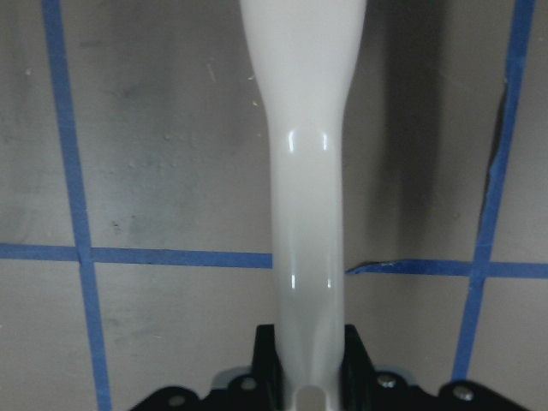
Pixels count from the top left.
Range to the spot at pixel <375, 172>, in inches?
8.7 inches
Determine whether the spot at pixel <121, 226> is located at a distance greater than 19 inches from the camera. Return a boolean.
False
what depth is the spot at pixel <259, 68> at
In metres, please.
0.126 metres
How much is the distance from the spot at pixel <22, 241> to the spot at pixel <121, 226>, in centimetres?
6.3 centimetres
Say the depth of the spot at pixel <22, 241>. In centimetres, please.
24.1 centimetres
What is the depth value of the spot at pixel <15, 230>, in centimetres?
23.9 centimetres
